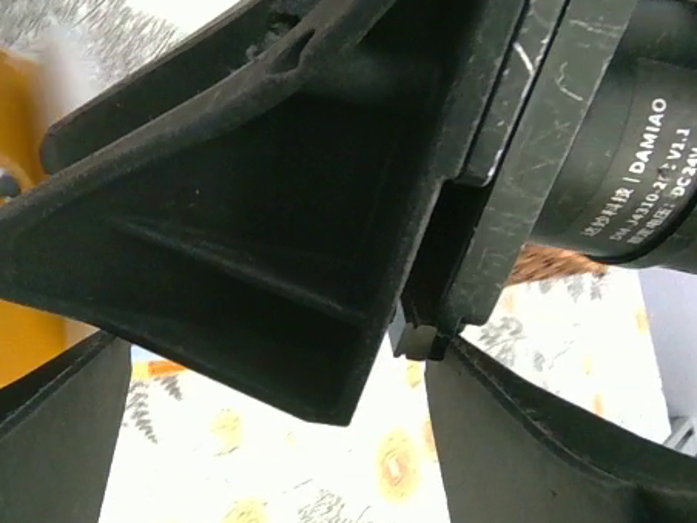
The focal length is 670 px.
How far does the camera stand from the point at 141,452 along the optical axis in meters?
0.227

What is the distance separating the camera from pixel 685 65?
0.405 feet

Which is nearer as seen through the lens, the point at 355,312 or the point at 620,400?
the point at 355,312

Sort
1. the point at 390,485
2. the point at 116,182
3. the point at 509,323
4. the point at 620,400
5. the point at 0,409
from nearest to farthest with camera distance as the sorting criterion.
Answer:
the point at 0,409 < the point at 116,182 < the point at 390,485 < the point at 509,323 < the point at 620,400

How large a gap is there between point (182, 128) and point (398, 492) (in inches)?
10.95

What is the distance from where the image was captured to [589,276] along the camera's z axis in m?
0.623

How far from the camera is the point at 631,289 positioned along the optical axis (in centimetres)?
71.6

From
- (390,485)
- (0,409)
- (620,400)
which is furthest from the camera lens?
(620,400)

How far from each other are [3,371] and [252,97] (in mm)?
113

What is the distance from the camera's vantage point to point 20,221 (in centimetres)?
11.2

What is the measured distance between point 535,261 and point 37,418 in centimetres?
32.7

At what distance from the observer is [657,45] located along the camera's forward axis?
0.123 meters

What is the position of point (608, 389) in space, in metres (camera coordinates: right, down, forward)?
(0.227, 0.113, 0.606)

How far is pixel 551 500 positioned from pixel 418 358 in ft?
0.178

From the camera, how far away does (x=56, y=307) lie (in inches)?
4.78

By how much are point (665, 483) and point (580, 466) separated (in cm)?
1.0

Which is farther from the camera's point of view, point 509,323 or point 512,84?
point 509,323

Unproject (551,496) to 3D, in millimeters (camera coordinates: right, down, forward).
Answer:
(24, 28, 83)

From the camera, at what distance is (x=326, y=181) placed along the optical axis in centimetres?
11.2

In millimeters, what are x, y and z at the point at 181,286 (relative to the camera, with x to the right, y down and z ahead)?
(-31, 5, 121)

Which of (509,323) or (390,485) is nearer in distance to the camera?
(390,485)

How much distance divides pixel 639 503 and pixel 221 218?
0.077m

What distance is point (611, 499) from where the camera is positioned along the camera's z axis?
0.069 metres
